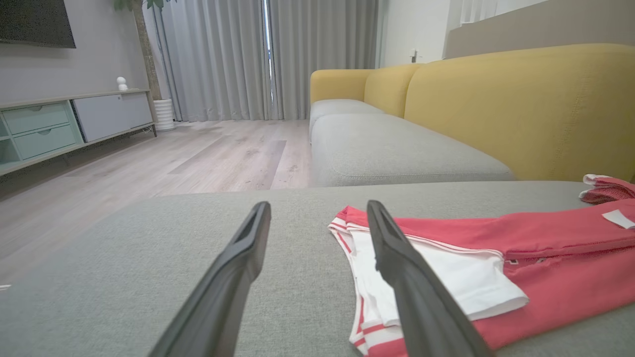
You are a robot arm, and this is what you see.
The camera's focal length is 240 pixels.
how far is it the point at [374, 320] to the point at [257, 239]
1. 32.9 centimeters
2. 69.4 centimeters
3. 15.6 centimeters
3. 15.6 centimeters
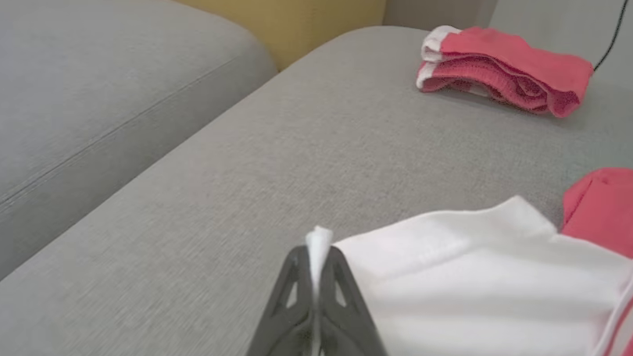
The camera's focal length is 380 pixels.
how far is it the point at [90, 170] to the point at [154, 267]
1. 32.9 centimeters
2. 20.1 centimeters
2. 20.1 centimeters
